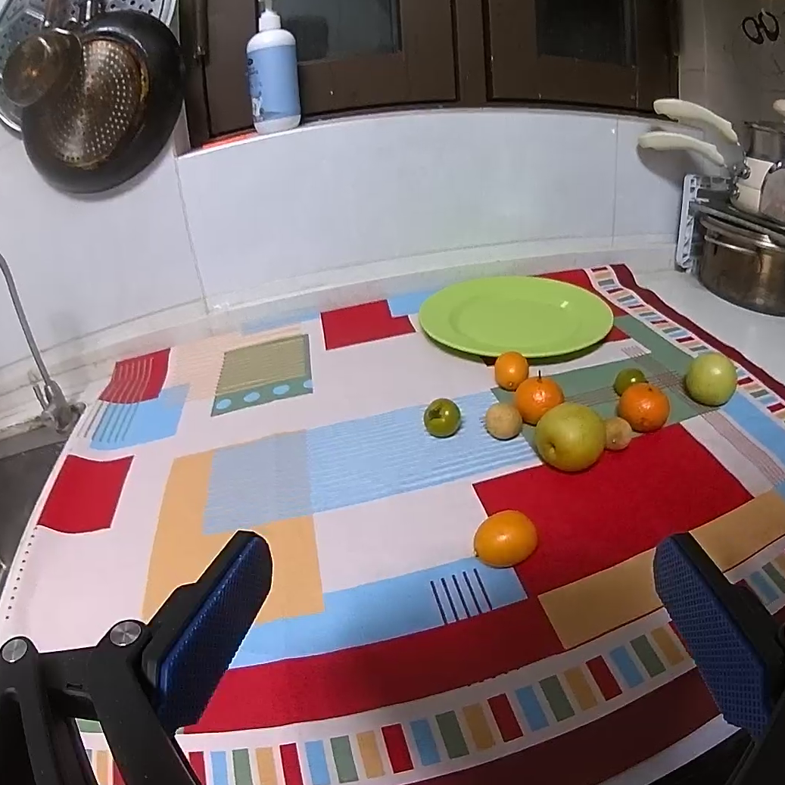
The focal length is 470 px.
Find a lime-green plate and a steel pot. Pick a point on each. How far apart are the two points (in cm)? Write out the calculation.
Lime-green plate: pixel (537, 317), depth ~ 53.4 cm
Steel pot: pixel (747, 269), depth ~ 54.3 cm
Difference across the image ~ 32.2 cm
Depth difference = 54.3 - 53.4 = 0.9 cm
Total distance = sqrt(difference across the image**2 + depth difference**2) = sqrt(32.2**2 + 0.9**2) = 32.2 cm
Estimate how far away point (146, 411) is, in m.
0.416
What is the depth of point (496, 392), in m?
0.418
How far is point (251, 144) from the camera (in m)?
0.438
